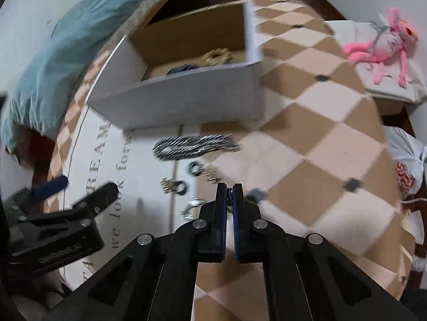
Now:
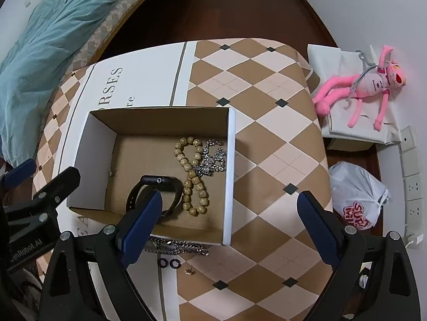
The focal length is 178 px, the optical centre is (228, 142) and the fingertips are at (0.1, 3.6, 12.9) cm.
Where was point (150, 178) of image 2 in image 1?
[176, 69]
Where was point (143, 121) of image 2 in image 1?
[171, 38]
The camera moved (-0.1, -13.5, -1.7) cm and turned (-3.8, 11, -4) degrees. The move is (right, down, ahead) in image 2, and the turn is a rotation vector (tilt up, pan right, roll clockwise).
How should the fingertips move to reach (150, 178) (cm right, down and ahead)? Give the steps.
Match in image 1: (176, 69)
Lens distortion: too large to triangulate
Depth ≈ 17.6 cm
Right of the camera ≈ -8.5 cm
Down from the camera ≈ 3.9 cm
Offset = (right, down, depth) - fingertips = (-8.5, 3.9, 17.6) - (0.1, 3.6, 12.9) = (-8.6, 0.3, 4.7) cm
Between the fingers? no
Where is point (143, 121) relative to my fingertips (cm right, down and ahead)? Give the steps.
Match in image 1: (171, 38)
Lens distortion: too large to triangulate
Depth ≈ 19.1 cm
Right of the camera ≈ -10.1 cm
Down from the camera ≈ -2.5 cm
Offset = (right, down, depth) - fingertips = (-10.1, -2.5, 19.1) - (0.1, 3.6, 12.9) = (-10.2, -6.1, 6.2) cm
Between the fingers? no
